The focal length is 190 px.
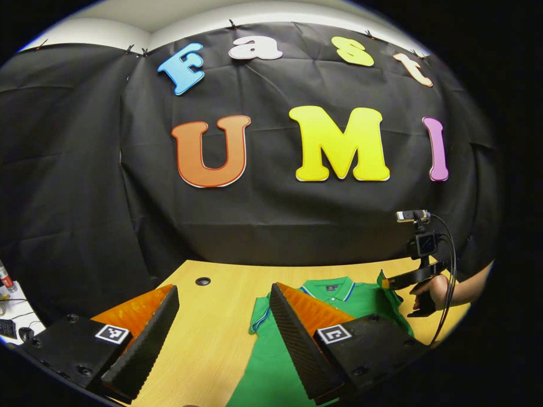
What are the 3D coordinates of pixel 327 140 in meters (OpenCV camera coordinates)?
(0.193, -0.231, 0.574)

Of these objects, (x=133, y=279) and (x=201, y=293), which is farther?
(x=133, y=279)

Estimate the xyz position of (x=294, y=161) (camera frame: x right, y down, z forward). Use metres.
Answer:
(0.076, -0.152, 0.597)

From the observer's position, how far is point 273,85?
56.5cm

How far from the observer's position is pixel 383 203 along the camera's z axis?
0.593 metres

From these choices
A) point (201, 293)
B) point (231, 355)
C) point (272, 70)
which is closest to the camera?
point (231, 355)

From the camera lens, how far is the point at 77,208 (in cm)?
37.6

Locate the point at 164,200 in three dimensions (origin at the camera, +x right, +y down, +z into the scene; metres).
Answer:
(-0.393, -0.014, 0.618)

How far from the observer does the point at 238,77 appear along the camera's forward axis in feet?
1.876

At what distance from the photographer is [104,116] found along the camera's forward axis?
0.452 m

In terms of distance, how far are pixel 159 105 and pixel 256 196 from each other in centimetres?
59.4

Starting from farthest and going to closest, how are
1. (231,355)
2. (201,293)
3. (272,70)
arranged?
(272,70) > (201,293) > (231,355)

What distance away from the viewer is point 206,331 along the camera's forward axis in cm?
30.8

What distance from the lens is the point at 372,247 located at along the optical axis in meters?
0.627

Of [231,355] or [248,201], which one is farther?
[248,201]

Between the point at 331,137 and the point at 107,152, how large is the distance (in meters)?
0.810

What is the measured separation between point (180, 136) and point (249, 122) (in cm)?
26.0

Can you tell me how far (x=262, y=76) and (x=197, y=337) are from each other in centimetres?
91.9

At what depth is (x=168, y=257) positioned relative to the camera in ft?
2.242

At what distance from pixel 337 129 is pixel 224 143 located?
39.1cm

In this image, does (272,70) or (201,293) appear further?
(272,70)

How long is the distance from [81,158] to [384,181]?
1.064 m

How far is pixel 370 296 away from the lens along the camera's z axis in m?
0.420
